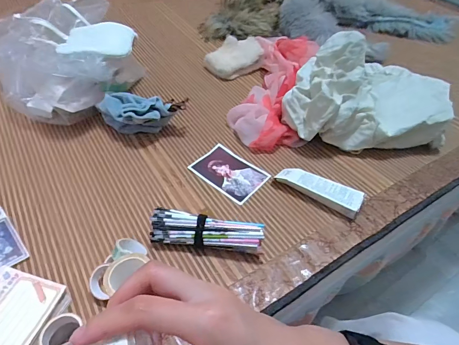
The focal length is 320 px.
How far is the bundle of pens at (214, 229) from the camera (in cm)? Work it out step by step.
Edge pixels: (150, 224), (263, 240)
True size ≈ 13.8 cm
Size in the image = √((263 - 150)² + (240 - 224)²) = 114 px
Distance = focal length · true size / size in the image = 320 · 13.8 / 114 = 38.7 cm
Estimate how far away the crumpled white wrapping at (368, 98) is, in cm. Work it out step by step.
Edge pixels: (281, 103), (452, 101)
True size ≈ 28.8 cm
Size in the image = √((452 - 281)² + (103 - 101)²) = 171 px
Distance = focal length · true size / size in the image = 320 · 28.8 / 171 = 53.9 cm
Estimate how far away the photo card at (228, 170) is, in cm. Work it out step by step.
Edge pixels: (187, 167), (270, 176)
True size ≈ 12.8 cm
Size in the image = √((270 - 187)² + (176 - 167)²) = 83 px
Distance = focal length · true size / size in the image = 320 · 12.8 / 83 = 49.3 cm
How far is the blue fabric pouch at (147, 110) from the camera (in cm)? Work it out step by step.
Edge pixels: (101, 101), (184, 109)
True size ≈ 13.5 cm
Size in the image = √((184 - 101)² + (109 - 101)²) = 83 px
Distance = focal length · true size / size in the image = 320 · 13.5 / 83 = 52.0 cm
